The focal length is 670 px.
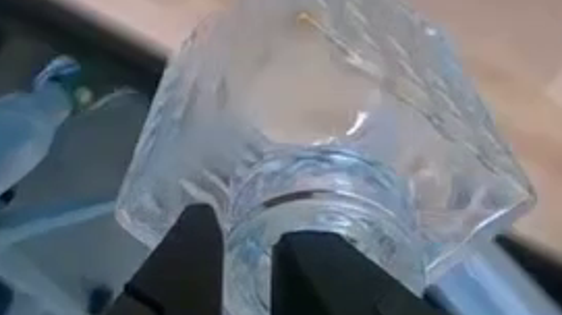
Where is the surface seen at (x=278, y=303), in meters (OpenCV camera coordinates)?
(-0.001, 0.018, 0.087)

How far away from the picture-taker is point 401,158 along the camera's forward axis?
119 millimetres

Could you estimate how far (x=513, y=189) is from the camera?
127 mm

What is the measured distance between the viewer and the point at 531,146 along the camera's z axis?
247 millimetres

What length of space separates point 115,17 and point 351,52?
141 millimetres

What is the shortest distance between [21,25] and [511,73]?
174 mm

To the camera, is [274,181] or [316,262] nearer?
[316,262]

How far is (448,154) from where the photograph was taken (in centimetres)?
12.1

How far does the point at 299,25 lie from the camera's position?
0.119m

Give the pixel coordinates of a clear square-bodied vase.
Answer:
(330, 98)

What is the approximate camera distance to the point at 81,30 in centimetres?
24.0

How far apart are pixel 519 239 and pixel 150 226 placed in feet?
0.616

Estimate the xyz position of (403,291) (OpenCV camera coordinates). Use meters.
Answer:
(0.013, 0.015, 0.078)

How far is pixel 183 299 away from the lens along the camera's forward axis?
7.2 centimetres

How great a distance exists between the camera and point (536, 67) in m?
0.232

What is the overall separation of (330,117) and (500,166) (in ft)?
0.105
